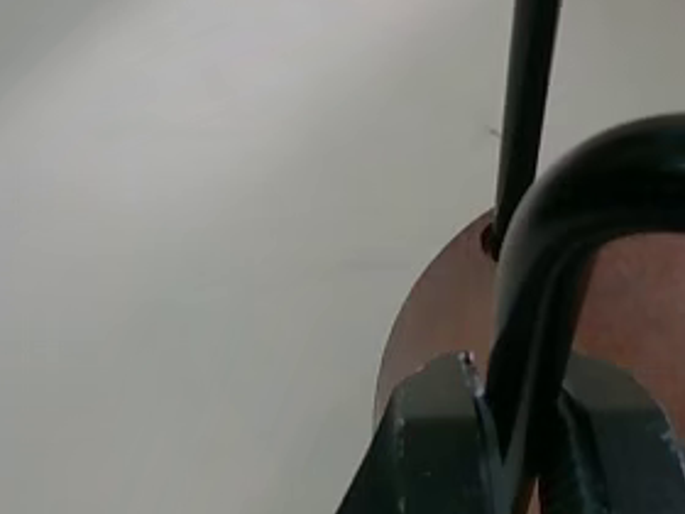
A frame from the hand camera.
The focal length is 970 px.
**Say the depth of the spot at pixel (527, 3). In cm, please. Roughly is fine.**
11 cm.

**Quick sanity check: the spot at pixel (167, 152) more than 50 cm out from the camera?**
No.

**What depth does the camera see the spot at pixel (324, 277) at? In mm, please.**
200 mm.

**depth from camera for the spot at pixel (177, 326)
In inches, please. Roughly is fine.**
8 in.

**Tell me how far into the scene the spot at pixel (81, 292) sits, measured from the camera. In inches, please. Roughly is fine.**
8 in.

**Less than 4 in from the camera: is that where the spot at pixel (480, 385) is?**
Yes.

